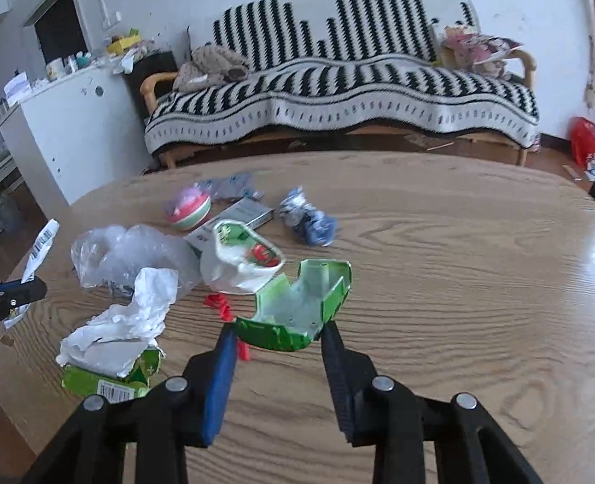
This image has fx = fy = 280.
**Question:** Answer this for the image: the round wooden table at pixel column 463, row 283 closer to the camera than pixel column 382, row 130?
**Answer:** yes

**Question:** Answer this for the image: the sofa at pixel column 343, row 94 closer to the camera than the white cabinet at pixel column 72, row 131?
**Answer:** yes

**Question:** Answer this for the image: pixel column 337, row 88 closer to the camera than pixel column 387, row 233?
**Answer:** no

